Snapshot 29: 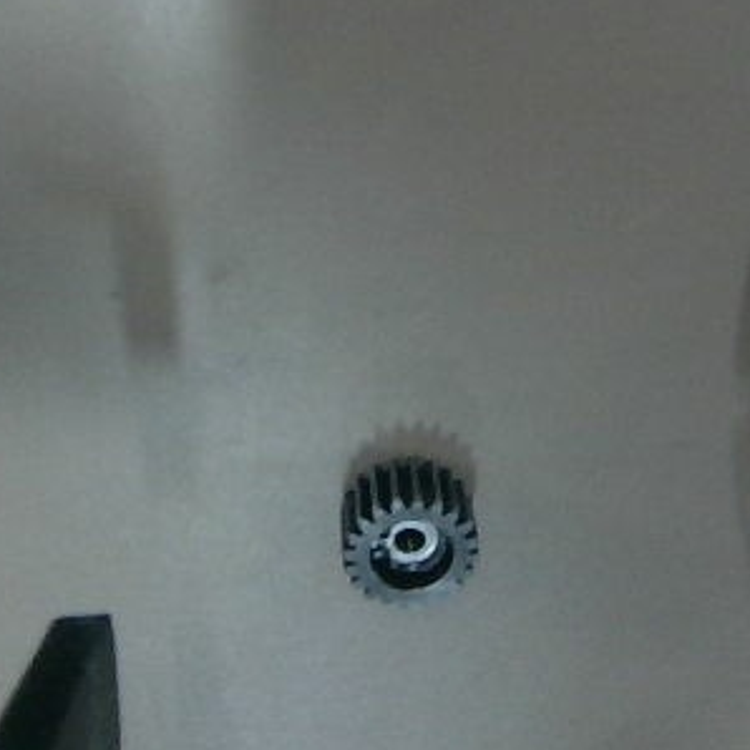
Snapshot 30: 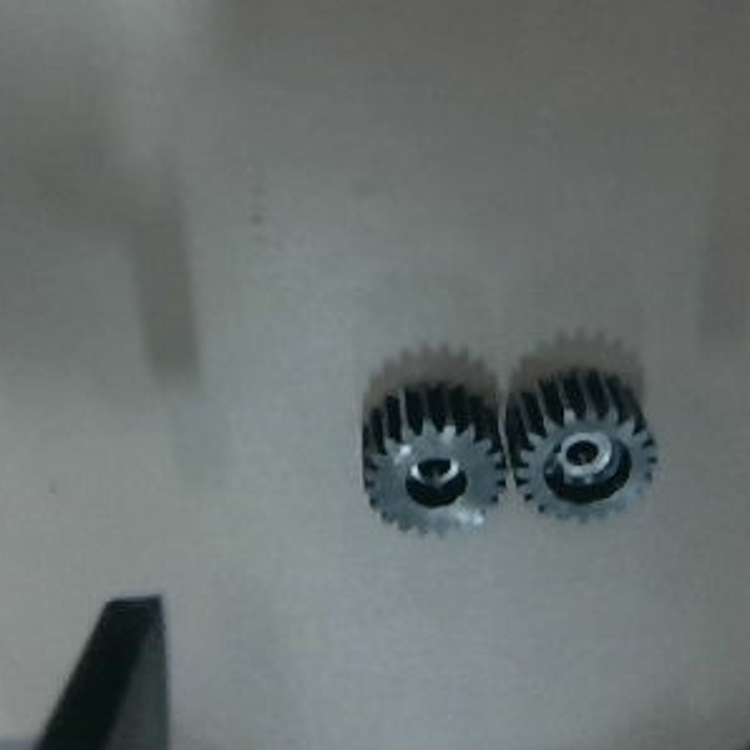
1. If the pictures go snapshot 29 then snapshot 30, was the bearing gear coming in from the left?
Yes.
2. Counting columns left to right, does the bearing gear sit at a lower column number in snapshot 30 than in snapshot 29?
No.
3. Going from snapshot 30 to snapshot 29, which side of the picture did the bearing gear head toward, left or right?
Left.
